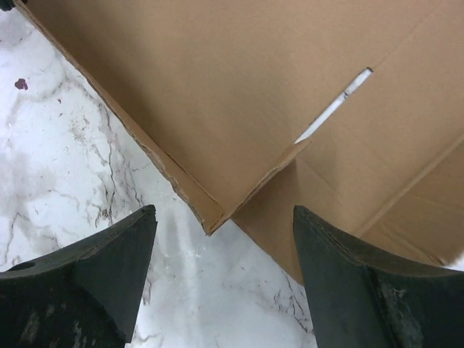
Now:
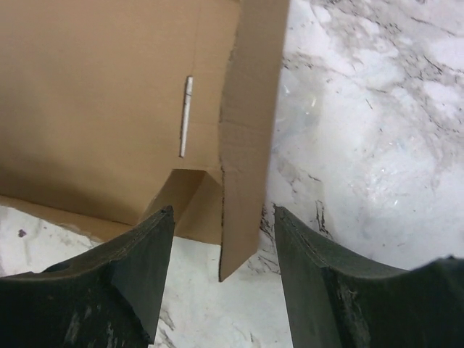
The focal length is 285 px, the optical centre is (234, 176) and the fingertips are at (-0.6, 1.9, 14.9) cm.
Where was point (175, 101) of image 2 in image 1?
[331, 84]
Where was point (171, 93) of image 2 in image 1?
[333, 72]
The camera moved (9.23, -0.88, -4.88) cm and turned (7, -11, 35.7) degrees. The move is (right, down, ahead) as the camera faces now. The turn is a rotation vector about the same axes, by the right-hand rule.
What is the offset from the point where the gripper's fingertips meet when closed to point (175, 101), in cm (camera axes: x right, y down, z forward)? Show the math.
In image 1: (331, 84)
Lens distortion: small
With the camera's turn undone = (331, 84) rotated by (-7, 11, -35.7) degrees = (322, 58)
Shift in x = 322 − 175 = 147 px
Pixels from centre = 322 − 234 = 88 px
Depth = (focal length × move right − pixels from centre × move ahead) ÷ shift = (285 × 9.23 − 88 × (-4.88)) ÷ 147 = (2630.55 − (-429.44)) ÷ 147 = 3059.99 ÷ 147 = 20.8 cm
Right of the camera = (x − centre x) × depth ÷ focal length = (175 − 234) × 20.8 ÷ 285 = -4.3 cm
Down from the camera = (y − centre y) × depth ÷ focal length = (101 − 176) × 20.8 ÷ 285 = -5.5 cm
From the fingertips = (right, down, depth) − fingertips = (-4.3, -5.5, 20.8) − (-0.6, 1.9, 14.9) = (-3.7, -7.4, 5.9) cm
Between the fingers? no
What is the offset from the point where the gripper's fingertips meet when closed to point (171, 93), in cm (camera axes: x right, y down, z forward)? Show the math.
In image 1: (333, 72)
Lens distortion: small
With the camera's turn undone = (333, 72) rotated by (-7, 11, -35.7) degrees = (316, 48)
Shift in x = 316 − 171 = 145 px
Pixels from centre = 316 − 234 = 82 px
Depth = (focal length × move right − pixels from centre × move ahead) ÷ shift = (285 × 9.23 − 82 × (-4.88)) ÷ 145 = (2630.55 − (-400.16)) ÷ 145 = 3030.71 ÷ 145 = 20.9 cm
Right of the camera = (x − centre x) × depth ÷ focal length = (171 − 234) × 20.9 ÷ 285 = -4.6 cm
Down from the camera = (y − centre y) × depth ÷ focal length = (93 − 176) × 20.9 ÷ 285 = -6.1 cm
From the fingertips = (right, down, depth) − fingertips = (-4.6, -6.1, 20.9) − (-0.6, 1.9, 14.9) = (-4.0, -8.0, 6.0) cm
Between the fingers? no
